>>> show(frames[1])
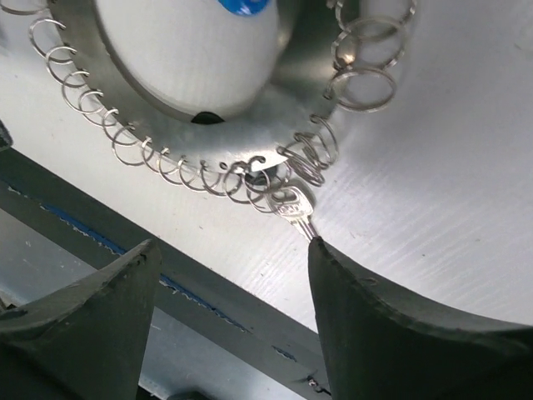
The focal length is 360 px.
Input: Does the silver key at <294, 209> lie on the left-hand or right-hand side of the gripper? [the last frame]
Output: For the silver key at <294, 209>, it's right.
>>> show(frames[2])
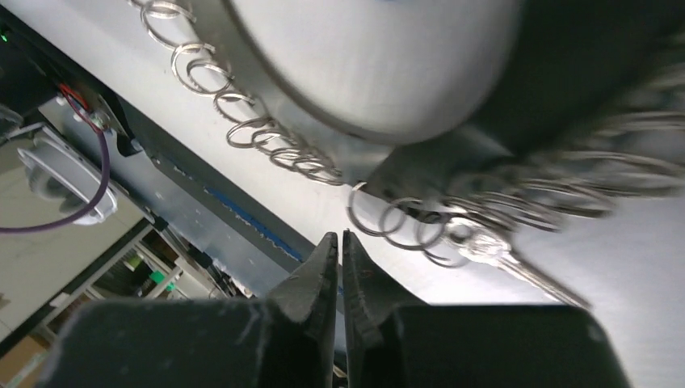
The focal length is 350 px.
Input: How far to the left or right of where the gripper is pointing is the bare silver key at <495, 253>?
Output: About 5.5 centimetres to the right, I think.
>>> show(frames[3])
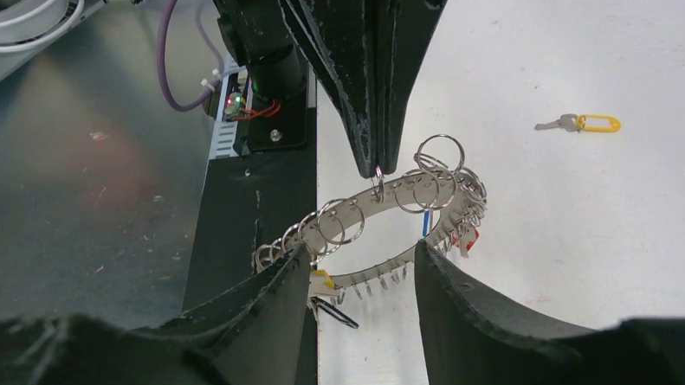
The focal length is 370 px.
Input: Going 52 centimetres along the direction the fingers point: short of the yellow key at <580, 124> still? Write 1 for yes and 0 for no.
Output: 0
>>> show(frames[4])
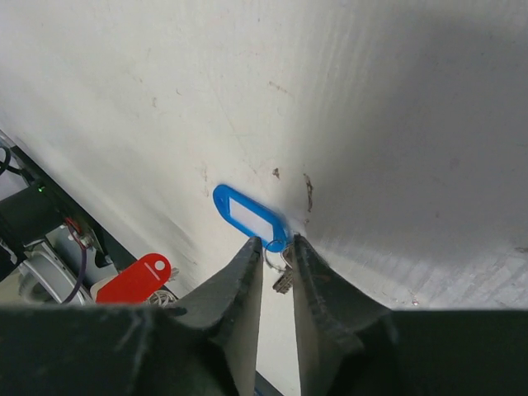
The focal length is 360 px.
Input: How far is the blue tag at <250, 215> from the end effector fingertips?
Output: The gap is 2.4 centimetres.
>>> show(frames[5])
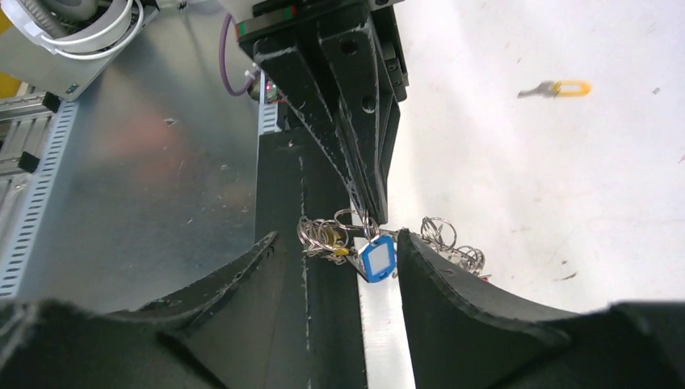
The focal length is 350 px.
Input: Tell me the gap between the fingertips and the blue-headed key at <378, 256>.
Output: Approximately 7.0 centimetres.
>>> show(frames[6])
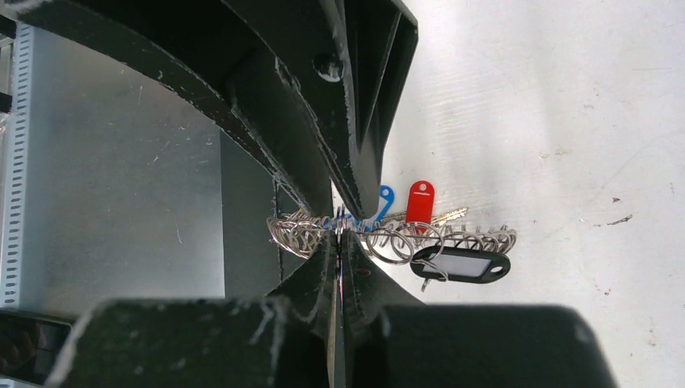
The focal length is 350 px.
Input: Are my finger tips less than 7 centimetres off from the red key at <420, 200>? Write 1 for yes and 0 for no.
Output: 0
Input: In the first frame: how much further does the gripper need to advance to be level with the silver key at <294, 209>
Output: 3.2 centimetres along the approach axis.
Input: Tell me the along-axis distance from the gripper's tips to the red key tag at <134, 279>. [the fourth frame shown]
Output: About 1.9 centimetres.
